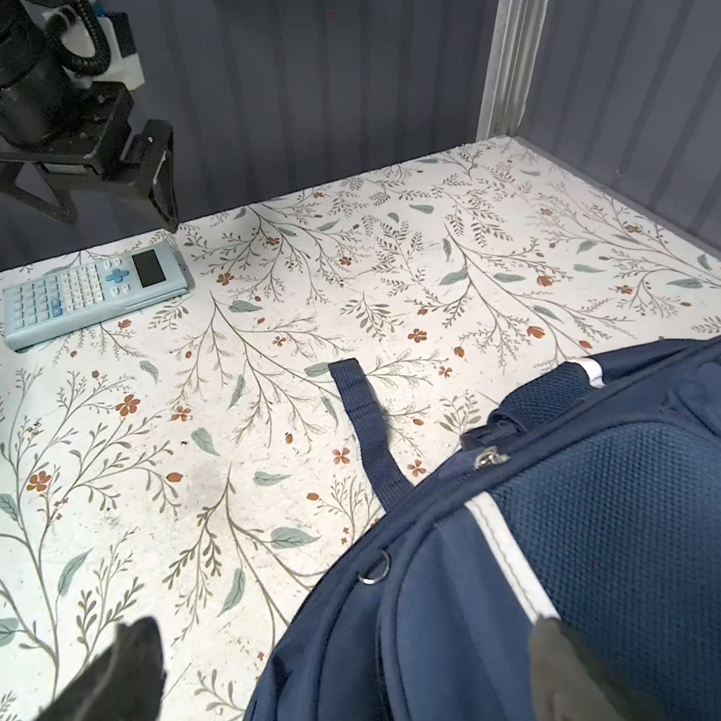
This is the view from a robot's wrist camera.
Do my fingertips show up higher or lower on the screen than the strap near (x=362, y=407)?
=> lower
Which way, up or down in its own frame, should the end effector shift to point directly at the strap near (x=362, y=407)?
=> down
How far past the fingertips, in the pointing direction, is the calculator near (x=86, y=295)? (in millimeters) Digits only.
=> 362
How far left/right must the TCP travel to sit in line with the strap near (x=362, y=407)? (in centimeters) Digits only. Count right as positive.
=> +1.3
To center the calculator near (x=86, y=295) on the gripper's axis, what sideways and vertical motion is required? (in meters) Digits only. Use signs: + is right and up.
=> -0.244, -0.039
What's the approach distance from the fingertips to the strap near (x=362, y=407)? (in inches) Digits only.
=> 9.6
